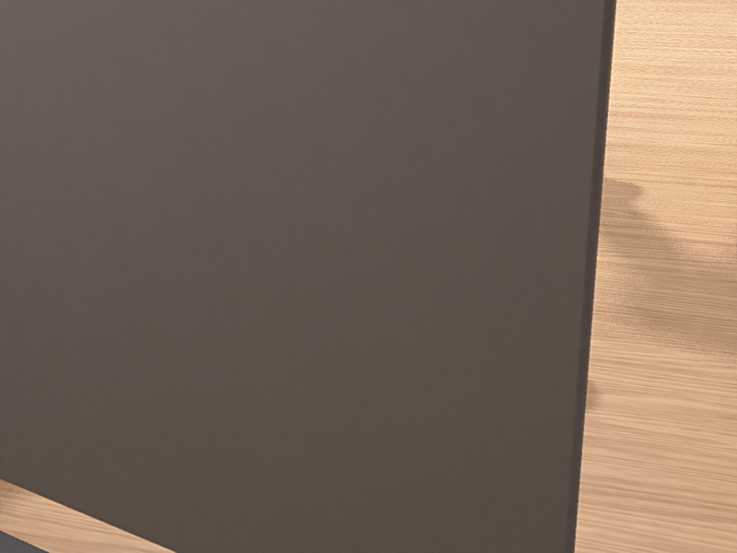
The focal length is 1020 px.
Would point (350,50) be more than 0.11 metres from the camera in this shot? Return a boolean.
True

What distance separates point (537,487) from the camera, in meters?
0.265

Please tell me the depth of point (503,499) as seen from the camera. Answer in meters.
0.272

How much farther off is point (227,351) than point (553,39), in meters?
0.086

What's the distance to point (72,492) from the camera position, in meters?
0.377

